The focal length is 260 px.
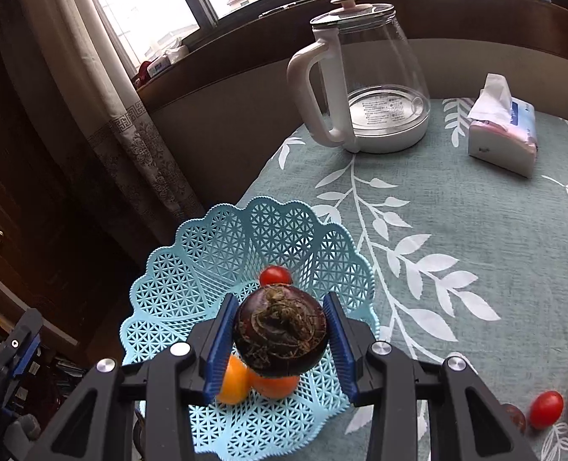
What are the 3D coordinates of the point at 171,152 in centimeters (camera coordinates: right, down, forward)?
(-43.8, -30.5, 90.9)

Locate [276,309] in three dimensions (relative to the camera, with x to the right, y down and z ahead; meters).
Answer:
(-0.003, 0.032, 0.100)

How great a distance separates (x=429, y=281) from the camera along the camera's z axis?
189mm

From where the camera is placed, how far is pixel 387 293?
199mm

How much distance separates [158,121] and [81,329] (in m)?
1.492

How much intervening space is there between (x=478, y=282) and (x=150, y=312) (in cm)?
29.8

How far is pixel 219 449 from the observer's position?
0.122m

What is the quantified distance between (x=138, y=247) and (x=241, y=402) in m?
1.486

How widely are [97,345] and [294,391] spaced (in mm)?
1760

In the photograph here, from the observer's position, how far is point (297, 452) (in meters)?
0.137

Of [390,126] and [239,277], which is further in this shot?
[390,126]

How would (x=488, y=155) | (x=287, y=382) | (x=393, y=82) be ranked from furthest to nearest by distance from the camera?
(x=393, y=82), (x=488, y=155), (x=287, y=382)

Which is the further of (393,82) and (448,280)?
(393,82)

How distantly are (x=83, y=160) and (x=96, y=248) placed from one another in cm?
64.5

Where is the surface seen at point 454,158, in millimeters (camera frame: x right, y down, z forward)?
(212, -91, 262)

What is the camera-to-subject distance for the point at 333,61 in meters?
0.240

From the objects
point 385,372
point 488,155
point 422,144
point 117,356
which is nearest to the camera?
point 385,372

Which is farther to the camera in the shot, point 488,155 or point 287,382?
point 488,155

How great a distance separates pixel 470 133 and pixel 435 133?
3.00 inches

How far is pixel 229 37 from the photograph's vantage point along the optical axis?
483mm

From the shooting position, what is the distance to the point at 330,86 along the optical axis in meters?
0.269

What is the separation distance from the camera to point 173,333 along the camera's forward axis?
219 mm

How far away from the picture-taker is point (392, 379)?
6.1 centimetres
